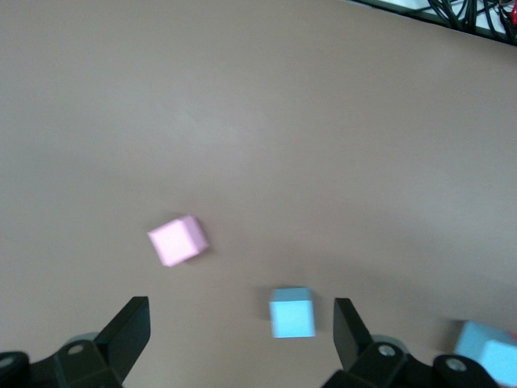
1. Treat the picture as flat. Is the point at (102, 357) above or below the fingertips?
Below.
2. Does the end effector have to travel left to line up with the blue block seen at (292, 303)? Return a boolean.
False
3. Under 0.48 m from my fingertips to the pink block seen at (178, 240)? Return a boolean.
True
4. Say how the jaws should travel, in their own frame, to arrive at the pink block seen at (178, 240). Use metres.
Left by 0.13 m, down by 0.04 m and forward by 0.35 m.
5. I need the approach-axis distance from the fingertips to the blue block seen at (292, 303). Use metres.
Around 0.33 m.
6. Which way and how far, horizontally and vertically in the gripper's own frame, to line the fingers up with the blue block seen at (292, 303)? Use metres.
Right by 0.06 m and down by 0.14 m.
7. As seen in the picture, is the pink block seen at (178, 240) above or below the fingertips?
Above.
